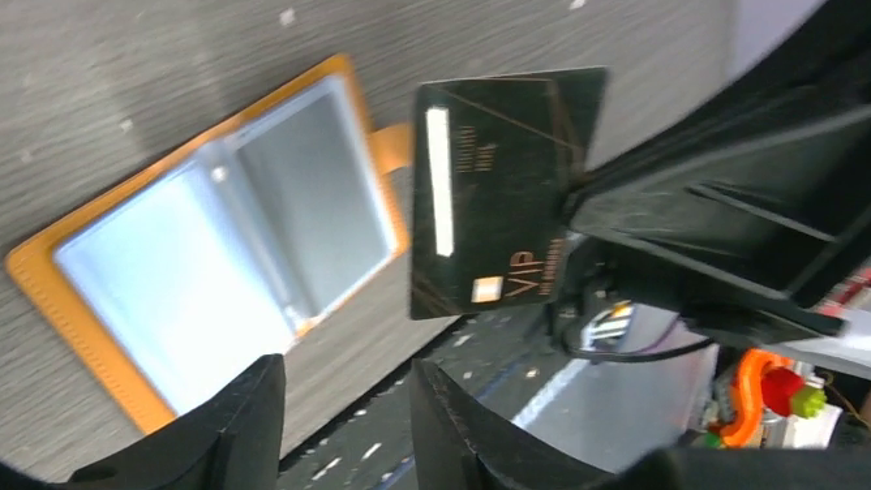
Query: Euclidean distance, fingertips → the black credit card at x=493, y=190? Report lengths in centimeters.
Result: about 6.8 centimeters
